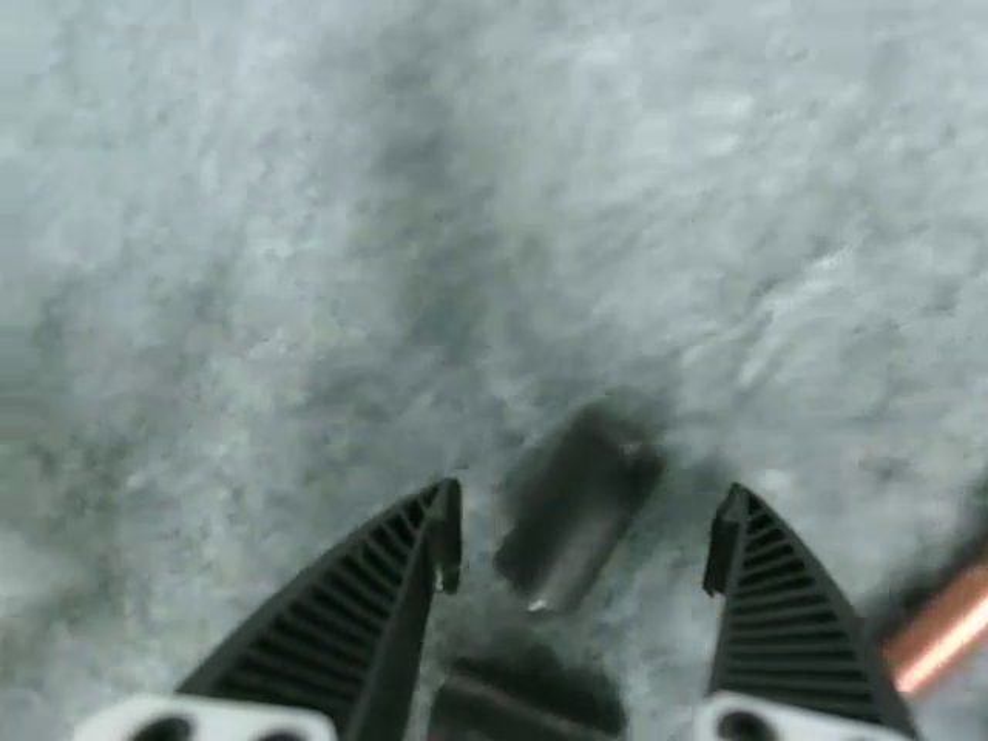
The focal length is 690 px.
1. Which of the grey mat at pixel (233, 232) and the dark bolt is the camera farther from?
The grey mat.
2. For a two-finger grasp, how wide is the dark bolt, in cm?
1.9 centimeters.
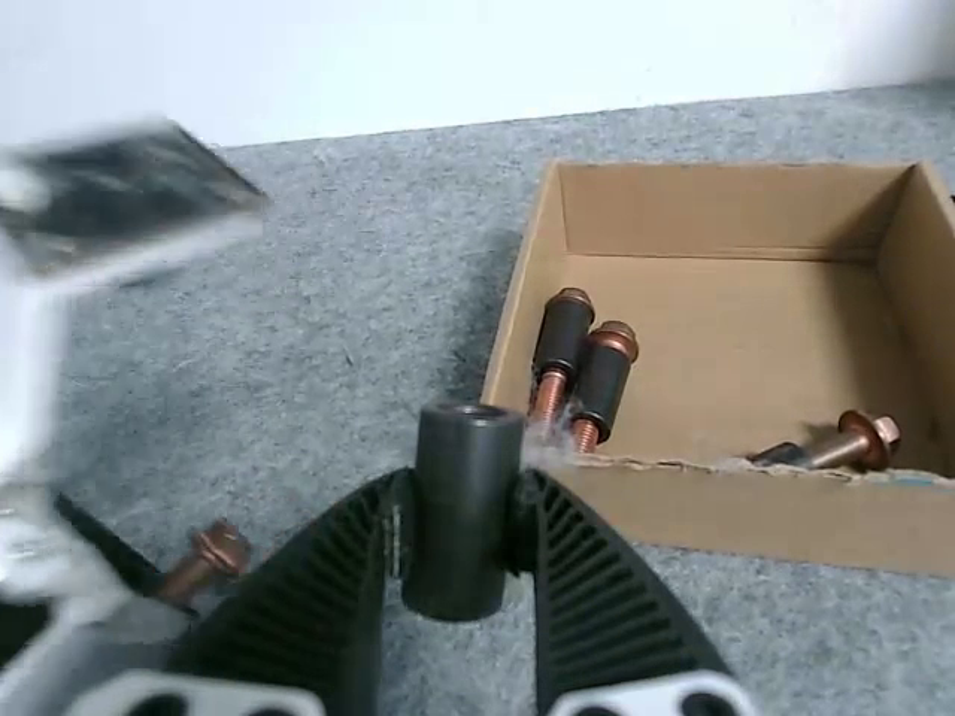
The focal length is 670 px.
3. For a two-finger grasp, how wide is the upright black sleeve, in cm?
1.7 centimeters.
